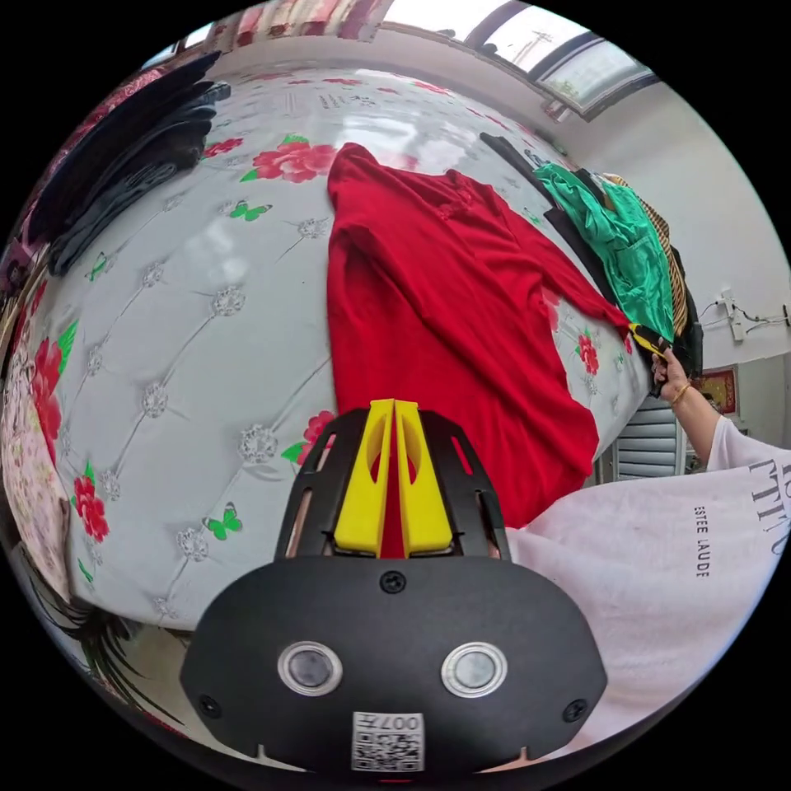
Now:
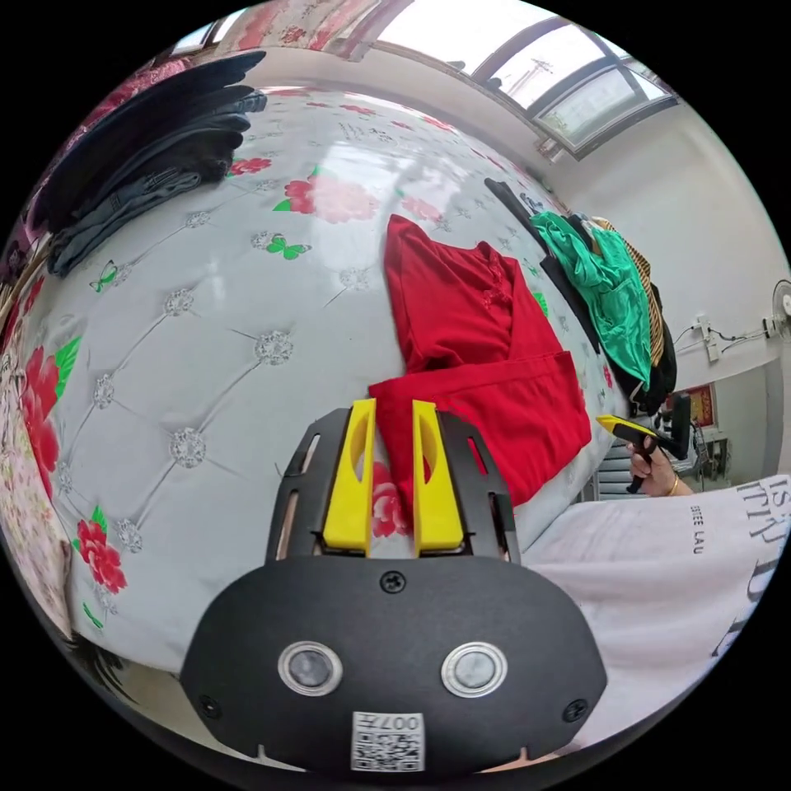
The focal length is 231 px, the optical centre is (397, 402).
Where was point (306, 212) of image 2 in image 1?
[272, 177]
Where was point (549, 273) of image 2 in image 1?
[555, 224]
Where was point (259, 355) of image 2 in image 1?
[215, 309]
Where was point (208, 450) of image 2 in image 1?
[170, 400]
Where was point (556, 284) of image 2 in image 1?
[564, 237]
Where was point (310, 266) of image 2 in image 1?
[269, 223]
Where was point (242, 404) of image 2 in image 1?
[198, 355]
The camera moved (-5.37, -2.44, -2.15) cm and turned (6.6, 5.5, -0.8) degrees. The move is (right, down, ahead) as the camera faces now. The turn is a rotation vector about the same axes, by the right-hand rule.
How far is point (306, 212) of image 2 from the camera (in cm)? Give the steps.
In image 1: (272, 177)
Lens distortion: too large to triangulate
Estimated depth: about 20.2 cm
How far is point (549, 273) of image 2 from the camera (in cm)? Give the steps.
In image 1: (555, 224)
Lens distortion: too large to triangulate
Estimated depth: about 41.5 cm
